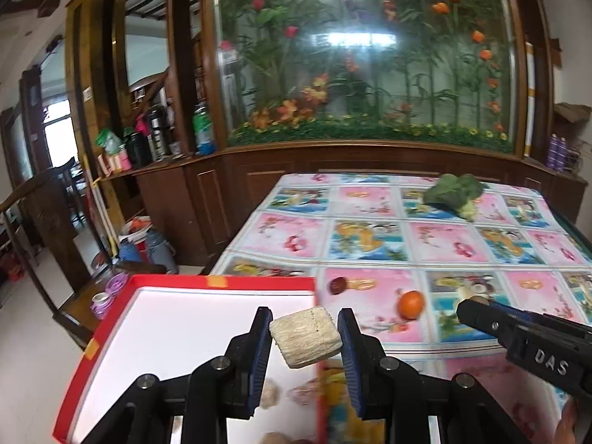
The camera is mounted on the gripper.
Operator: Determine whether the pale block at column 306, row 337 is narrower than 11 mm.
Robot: No.
